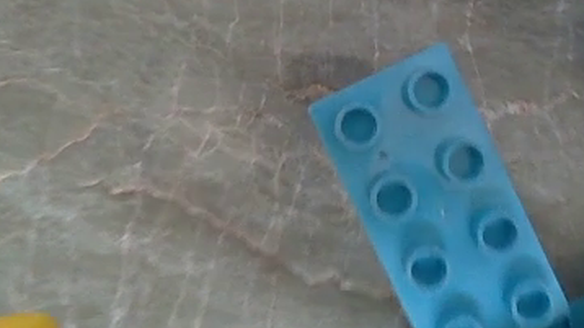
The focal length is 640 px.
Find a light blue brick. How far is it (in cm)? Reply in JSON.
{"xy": [439, 214], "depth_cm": 13.2}
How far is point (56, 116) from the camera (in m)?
0.145
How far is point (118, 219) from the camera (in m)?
0.146
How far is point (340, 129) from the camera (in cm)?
12.7
